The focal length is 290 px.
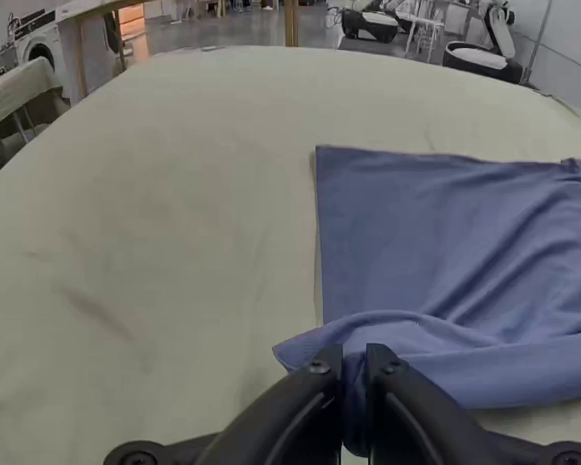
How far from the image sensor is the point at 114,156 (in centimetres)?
42.1

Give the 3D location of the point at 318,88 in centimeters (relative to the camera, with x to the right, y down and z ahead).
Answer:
(5.0, -31.2, 58.2)

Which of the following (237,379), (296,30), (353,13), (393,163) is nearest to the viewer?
(237,379)

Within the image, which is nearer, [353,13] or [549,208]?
[549,208]

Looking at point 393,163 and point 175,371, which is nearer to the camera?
point 175,371

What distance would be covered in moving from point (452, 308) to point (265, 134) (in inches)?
13.92

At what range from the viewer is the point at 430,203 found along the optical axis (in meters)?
0.302

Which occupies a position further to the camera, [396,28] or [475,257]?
[396,28]

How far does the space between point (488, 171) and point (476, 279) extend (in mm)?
204

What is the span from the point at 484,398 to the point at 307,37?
4.064 metres

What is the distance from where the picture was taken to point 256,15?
16.096ft

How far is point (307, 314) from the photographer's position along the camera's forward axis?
0.227 metres

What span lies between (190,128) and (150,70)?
543 millimetres

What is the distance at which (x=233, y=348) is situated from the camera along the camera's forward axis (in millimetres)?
211

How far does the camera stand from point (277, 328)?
0.722ft

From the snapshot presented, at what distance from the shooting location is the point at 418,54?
2.662m

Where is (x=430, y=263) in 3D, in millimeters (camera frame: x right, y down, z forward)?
(128, 30, 247)

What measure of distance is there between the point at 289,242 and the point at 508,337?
0.212 m

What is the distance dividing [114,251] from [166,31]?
6.123 metres

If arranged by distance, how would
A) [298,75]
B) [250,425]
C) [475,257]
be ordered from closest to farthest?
[250,425] < [475,257] < [298,75]

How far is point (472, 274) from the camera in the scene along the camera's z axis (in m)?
0.228

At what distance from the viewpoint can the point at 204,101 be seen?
0.545 metres

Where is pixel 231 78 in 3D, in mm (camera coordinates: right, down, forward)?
(-156, -368, 645)
